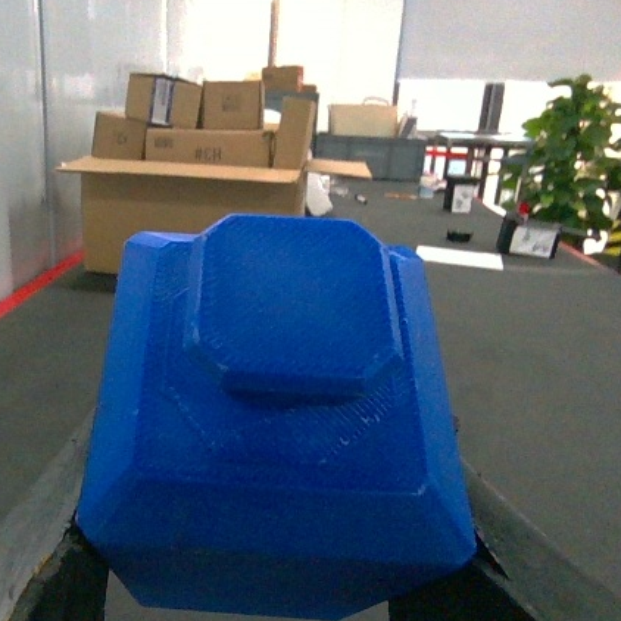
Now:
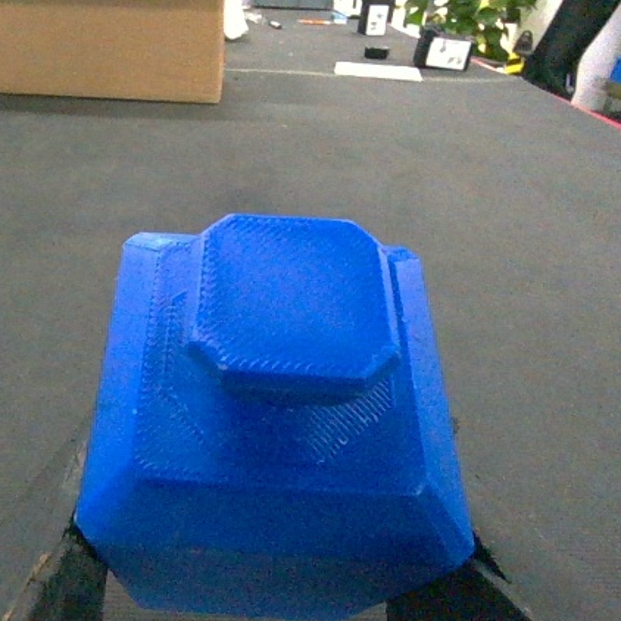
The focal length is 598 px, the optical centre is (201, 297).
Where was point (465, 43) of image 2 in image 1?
[551, 231]
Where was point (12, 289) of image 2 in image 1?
hidden
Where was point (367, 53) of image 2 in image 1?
[449, 236]
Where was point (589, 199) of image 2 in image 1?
out of view
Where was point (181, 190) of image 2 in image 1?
hidden
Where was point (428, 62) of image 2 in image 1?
[512, 249]
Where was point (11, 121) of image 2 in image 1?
[99, 303]
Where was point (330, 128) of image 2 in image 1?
hidden
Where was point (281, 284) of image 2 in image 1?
moved
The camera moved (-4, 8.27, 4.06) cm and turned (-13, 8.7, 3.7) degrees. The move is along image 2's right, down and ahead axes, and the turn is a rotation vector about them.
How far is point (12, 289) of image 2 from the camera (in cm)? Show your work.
Same point in image 1: hidden, so can't triangulate
Depth by eye: about 55.2 cm
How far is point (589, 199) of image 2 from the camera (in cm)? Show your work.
Same point in image 1: out of view, so can't triangulate
Depth by eye: about 80.7 cm
